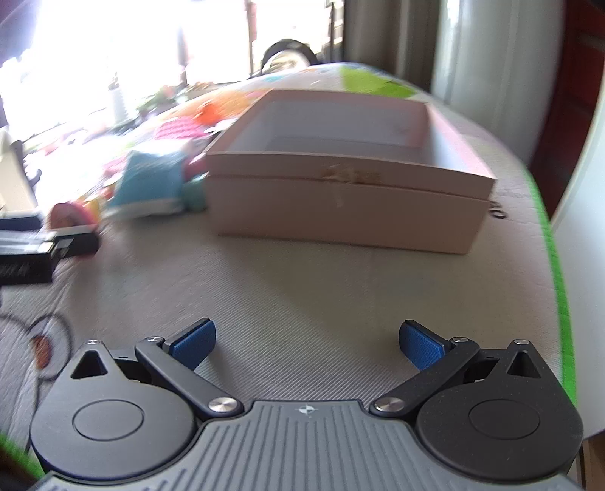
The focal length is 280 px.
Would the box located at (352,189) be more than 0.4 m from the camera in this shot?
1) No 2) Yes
1)
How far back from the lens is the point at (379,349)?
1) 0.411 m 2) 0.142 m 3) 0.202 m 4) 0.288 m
2)
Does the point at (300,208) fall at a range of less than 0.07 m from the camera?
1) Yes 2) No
2)
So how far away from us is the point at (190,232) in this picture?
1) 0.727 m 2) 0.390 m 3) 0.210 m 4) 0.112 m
3)
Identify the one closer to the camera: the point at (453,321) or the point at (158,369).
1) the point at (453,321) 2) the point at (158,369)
2)
